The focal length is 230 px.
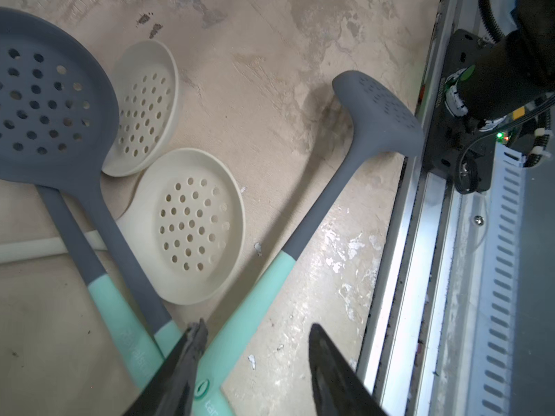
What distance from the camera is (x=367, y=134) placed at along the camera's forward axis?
0.194 m

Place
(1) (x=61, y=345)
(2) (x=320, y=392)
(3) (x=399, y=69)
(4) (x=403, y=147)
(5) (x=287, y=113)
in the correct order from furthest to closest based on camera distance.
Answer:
(3) (x=399, y=69)
(5) (x=287, y=113)
(4) (x=403, y=147)
(1) (x=61, y=345)
(2) (x=320, y=392)

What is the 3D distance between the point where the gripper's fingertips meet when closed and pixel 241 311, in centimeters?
7.5

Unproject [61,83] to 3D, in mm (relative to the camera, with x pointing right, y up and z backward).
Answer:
(-160, 86, -156)

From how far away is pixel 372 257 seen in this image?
0.229 metres

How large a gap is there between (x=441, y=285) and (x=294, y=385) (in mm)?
163

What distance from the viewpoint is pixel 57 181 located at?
0.515 feet

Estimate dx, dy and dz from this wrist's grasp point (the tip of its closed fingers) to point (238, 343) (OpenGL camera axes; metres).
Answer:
(-0.018, -0.038, -0.063)

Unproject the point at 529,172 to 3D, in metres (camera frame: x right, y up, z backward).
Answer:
(0.283, 0.038, -0.292)

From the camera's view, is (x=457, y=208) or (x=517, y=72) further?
(x=457, y=208)

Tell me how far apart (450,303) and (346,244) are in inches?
4.19

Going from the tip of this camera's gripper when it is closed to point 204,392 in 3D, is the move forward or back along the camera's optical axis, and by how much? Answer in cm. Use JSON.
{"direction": "forward", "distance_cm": 4.9}

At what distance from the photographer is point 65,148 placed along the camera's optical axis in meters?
0.163

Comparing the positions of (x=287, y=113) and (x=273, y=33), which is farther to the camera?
(x=273, y=33)

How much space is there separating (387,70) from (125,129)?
294 mm

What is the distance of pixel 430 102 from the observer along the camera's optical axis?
0.286m

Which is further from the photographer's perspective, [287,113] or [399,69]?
[399,69]

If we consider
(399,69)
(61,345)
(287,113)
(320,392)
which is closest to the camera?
(320,392)

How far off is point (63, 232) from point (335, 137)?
0.252m

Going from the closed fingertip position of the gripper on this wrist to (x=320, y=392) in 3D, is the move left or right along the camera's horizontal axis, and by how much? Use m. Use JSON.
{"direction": "right", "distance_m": 0.024}

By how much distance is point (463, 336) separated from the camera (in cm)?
22.6

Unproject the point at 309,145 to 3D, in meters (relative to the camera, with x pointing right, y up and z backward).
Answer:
(0.031, 0.060, -0.241)

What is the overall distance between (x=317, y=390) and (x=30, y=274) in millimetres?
213

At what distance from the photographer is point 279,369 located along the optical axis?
0.187 m

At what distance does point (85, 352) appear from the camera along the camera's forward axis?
159 millimetres

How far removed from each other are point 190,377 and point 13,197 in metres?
0.221

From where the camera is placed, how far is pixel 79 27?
8.42 inches
